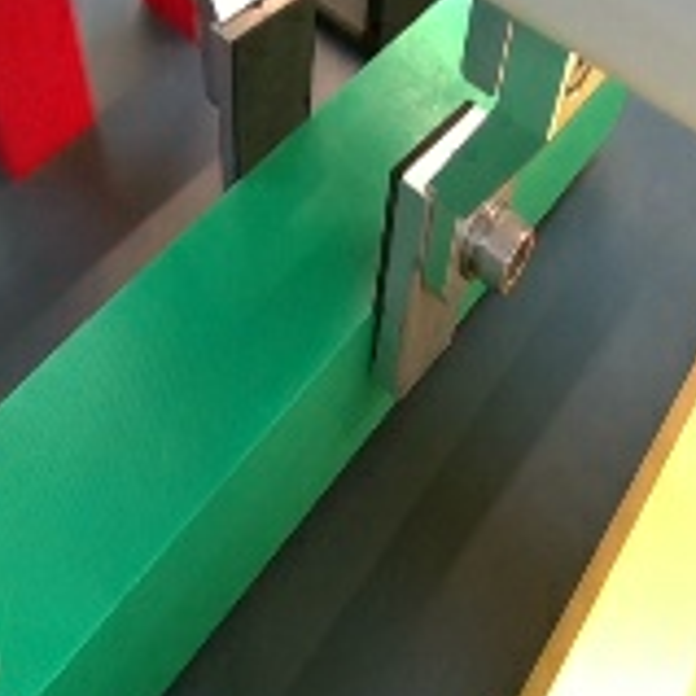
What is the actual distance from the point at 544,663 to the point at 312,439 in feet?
0.177

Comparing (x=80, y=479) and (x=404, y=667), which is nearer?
(x=80, y=479)

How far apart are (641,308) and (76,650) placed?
0.161 m

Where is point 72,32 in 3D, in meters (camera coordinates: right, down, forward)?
(-0.080, -0.068, 0.196)

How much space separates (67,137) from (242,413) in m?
0.130

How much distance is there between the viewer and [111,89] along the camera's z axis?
22.3cm

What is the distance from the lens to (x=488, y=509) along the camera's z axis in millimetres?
161

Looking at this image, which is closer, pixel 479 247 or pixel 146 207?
pixel 479 247

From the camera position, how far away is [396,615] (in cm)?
14.7

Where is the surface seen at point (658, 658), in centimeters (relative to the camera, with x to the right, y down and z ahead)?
(4.1, 3.1, 9.1)

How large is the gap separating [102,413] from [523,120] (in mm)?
76

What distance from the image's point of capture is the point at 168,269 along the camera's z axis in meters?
0.128

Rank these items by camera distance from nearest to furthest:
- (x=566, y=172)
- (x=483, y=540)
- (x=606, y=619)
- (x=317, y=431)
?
(x=606, y=619)
(x=317, y=431)
(x=483, y=540)
(x=566, y=172)

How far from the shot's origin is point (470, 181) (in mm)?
109

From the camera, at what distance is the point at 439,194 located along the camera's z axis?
0.107 metres

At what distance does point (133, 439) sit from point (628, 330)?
137mm

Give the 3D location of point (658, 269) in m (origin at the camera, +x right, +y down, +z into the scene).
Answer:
(0.088, -0.016, 0.203)

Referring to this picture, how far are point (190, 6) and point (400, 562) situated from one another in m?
0.158

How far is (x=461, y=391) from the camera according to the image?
0.177 metres

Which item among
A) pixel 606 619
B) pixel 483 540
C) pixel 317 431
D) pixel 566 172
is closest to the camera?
pixel 606 619

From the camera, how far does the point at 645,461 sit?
6.28 inches

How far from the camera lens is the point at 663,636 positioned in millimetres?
93

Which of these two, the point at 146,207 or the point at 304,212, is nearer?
the point at 304,212
